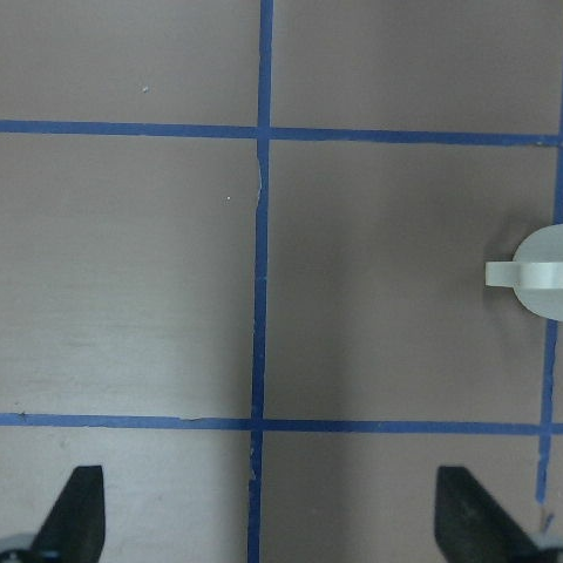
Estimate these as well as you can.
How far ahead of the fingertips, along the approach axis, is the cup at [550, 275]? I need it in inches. 8.3 in.
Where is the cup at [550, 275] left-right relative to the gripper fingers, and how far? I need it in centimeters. 20.5 cm right.
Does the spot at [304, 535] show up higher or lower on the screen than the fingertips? Lower.
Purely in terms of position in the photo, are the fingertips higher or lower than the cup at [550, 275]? Lower.
